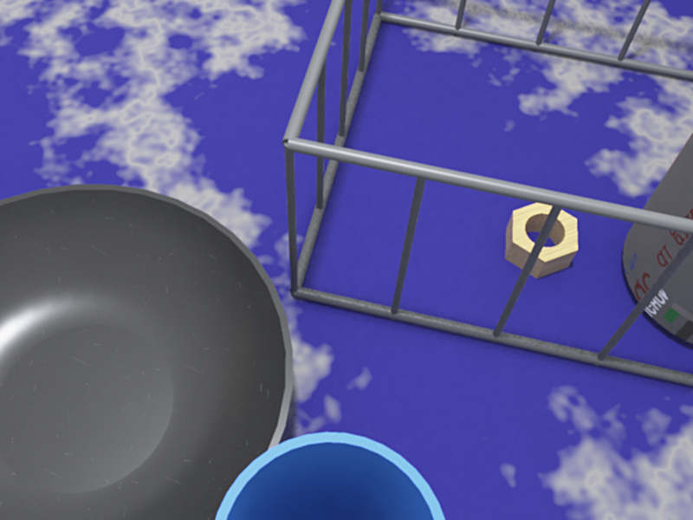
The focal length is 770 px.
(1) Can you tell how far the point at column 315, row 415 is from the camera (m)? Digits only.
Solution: 0.350
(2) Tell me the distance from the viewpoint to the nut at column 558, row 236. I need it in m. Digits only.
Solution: 0.396
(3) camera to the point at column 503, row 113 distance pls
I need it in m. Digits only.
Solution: 0.446
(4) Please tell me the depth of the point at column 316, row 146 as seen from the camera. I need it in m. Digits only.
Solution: 0.278
